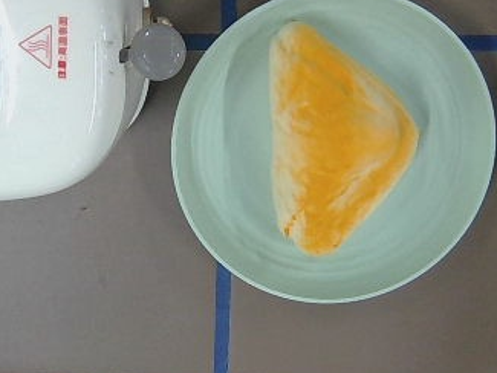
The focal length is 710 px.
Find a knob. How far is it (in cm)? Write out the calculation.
Pixel: (159, 49)
Opposite edges: (138, 31), (178, 71)
Span in pixels = sqrt((178 - 138)^2 + (71 - 31)^2) = 57 px
Physical span: about 2.4 cm
Depth = focal length * physical span / span in pixels = 710 * 2.4 / 57 = 29.9 cm
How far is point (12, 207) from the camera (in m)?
0.470
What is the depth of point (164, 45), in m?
0.306
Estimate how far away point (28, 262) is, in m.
0.479
